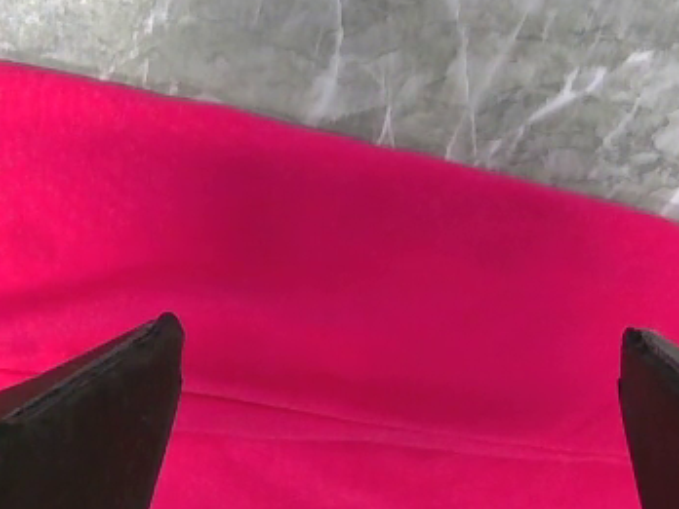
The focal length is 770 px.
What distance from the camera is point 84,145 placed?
200 millimetres

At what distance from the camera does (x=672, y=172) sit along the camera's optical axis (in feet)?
0.750

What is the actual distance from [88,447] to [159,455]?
0.030 meters

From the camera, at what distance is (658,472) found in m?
0.118

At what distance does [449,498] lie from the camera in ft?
0.827

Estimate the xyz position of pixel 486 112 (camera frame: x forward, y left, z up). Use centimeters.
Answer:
(21.4, -4.2, 4.1)

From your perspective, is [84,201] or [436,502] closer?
[84,201]

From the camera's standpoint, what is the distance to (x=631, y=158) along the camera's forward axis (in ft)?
0.739

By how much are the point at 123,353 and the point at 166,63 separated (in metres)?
0.095

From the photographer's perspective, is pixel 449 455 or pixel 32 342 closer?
pixel 32 342

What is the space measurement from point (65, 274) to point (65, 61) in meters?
0.055

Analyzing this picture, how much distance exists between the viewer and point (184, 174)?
0.674ft

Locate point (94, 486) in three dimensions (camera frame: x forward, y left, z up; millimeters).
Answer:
(117, 36, -34)

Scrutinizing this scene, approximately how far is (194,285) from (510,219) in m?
0.092

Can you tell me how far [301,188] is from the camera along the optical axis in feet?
0.692

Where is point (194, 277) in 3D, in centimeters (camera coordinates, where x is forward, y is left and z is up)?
(21.5, 3.9, -0.6)

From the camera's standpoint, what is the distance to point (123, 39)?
19.5cm

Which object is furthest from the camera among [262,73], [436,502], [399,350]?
[436,502]

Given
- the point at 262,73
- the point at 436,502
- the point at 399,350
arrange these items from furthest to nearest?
the point at 436,502
the point at 399,350
the point at 262,73

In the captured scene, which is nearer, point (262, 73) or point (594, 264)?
point (262, 73)

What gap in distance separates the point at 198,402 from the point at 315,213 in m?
0.065

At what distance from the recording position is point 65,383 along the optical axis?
0.114 meters

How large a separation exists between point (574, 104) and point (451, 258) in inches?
2.28
